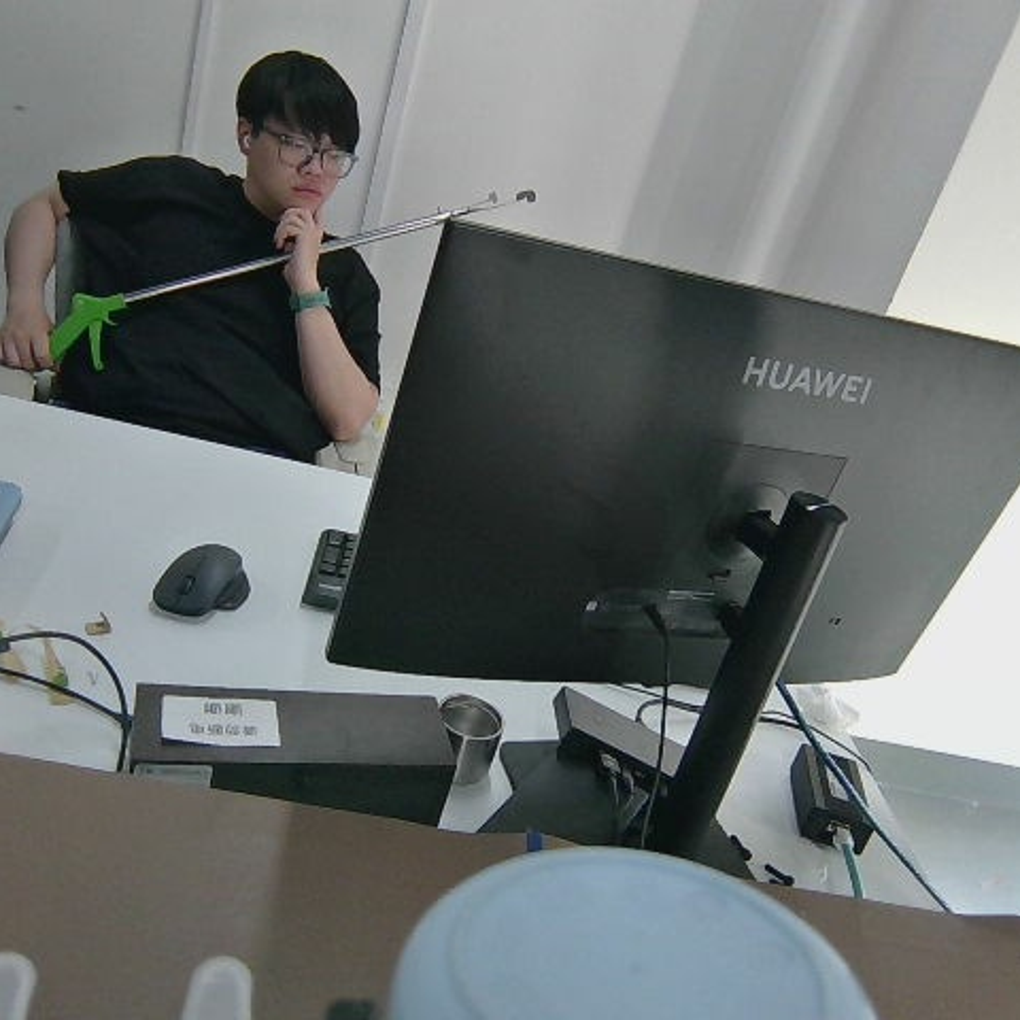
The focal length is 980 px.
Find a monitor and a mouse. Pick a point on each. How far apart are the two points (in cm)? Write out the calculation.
Monitor: at (606, 413), depth ~ 61.5 cm
Mouse: at (205, 579), depth ~ 90.6 cm
Gap in the image plane ~ 36.3 cm
Depth gap = 90.6 - 61.5 = 29.1 cm
Total distance = sqrt(gap in the image plane**2 + depth gap**2) = sqrt(36.3**2 + 29.1**2) = 46.5 cm
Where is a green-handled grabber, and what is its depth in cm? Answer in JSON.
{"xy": [92, 313], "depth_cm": 152.5}
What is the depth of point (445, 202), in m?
2.291
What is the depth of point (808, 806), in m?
0.852
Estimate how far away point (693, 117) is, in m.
2.238
